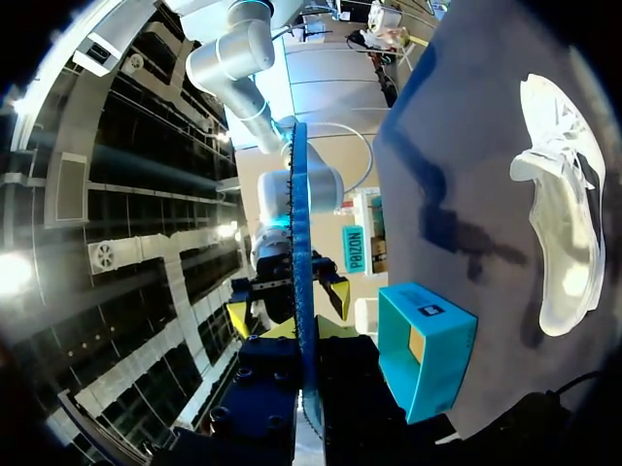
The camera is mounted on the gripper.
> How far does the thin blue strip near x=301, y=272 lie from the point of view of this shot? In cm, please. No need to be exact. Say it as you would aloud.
Eight centimetres
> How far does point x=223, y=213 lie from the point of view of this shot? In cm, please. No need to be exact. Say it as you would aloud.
Six hundred forty-eight centimetres
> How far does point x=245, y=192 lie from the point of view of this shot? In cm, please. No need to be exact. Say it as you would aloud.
Two hundred nineteen centimetres
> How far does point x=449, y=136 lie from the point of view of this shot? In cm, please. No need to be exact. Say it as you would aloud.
Thirty-four centimetres
